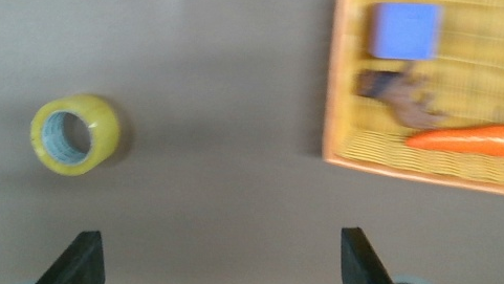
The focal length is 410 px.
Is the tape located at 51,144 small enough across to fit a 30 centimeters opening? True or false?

true

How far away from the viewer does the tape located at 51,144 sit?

0.562 meters

